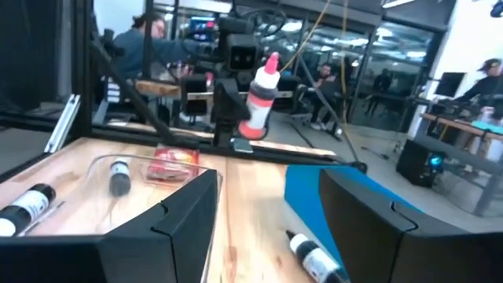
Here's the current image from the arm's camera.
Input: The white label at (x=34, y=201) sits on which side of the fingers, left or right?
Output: Left
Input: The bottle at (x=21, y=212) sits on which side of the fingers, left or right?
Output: Left
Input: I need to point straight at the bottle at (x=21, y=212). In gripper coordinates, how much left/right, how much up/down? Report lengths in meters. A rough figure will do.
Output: 0.30 m left, 0.14 m down
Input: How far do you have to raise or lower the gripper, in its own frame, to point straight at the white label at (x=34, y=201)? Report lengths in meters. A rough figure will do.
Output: 0.14 m down
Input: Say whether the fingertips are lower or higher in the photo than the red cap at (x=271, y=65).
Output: Lower
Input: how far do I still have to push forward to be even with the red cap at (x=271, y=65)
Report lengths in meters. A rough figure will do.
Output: Roughly 0.21 m
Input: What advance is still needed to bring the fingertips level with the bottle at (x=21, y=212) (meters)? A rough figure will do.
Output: Roughly 0.17 m
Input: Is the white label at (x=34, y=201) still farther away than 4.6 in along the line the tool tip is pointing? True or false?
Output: True
